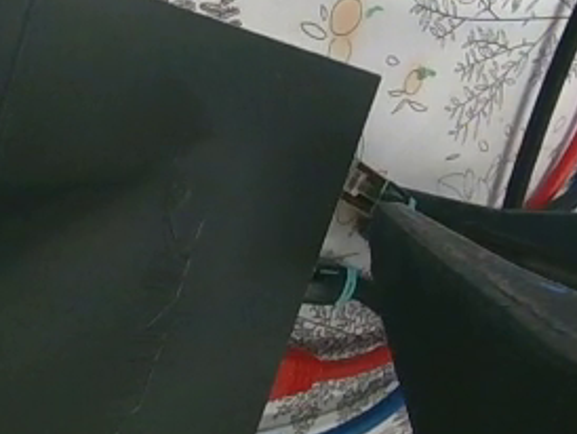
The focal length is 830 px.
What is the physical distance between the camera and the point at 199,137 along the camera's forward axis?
0.539 ft

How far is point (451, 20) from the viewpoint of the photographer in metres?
0.262

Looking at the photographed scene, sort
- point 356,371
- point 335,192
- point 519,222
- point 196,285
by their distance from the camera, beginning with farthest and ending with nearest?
point 356,371, point 519,222, point 335,192, point 196,285

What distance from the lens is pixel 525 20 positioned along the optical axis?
29.4 cm

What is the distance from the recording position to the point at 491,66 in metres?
0.289

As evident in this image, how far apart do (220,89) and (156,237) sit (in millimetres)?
32

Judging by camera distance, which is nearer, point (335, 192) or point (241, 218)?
point (241, 218)

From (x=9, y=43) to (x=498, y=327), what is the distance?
0.276 feet

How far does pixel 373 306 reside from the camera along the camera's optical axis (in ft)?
0.908

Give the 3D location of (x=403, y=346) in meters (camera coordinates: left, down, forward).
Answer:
(-0.018, 0.020, 0.140)

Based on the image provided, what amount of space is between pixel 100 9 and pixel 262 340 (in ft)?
0.323

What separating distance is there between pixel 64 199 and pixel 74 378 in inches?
1.56

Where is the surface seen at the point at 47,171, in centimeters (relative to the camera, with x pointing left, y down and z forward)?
(4.2, -0.8, 14.0)

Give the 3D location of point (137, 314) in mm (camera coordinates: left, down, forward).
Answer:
(31, 20, 170)

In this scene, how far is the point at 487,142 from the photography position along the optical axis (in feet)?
1.004

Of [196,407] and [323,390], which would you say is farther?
[323,390]

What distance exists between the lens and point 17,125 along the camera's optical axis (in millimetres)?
132

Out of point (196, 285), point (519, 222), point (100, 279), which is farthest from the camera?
point (519, 222)

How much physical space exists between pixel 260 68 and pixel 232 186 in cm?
2.6

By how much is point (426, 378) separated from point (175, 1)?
0.318 feet

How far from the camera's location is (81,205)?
0.148m

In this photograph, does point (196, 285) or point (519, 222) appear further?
point (519, 222)

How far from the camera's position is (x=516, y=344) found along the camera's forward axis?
100mm
